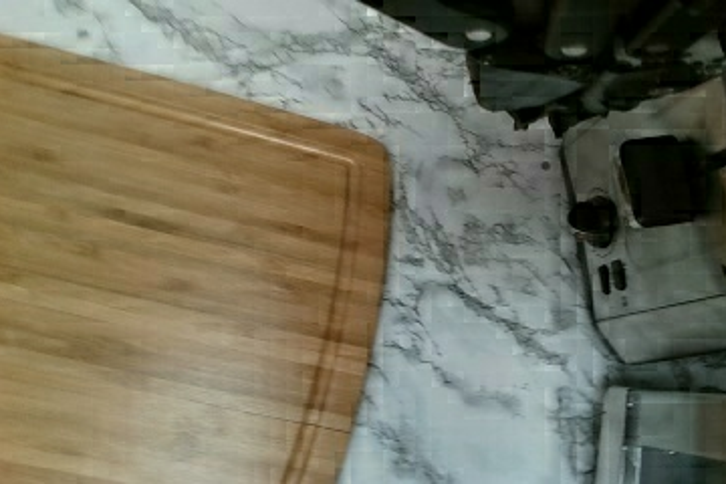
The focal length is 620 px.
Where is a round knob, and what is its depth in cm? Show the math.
Position in the image: (593, 212)
Endpoints: (569, 221), (616, 221)
Apparent span = 616 - 569 = 47 px
Real span: about 2.4 cm
Depth = focal length * real span / apparent span = 620 * 2.4 / 47 = 31.7 cm
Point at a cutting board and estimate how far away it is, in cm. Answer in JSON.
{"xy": [192, 204], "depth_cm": 34.1}
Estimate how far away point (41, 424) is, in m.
0.30
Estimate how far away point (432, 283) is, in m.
0.38
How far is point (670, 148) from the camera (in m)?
0.26
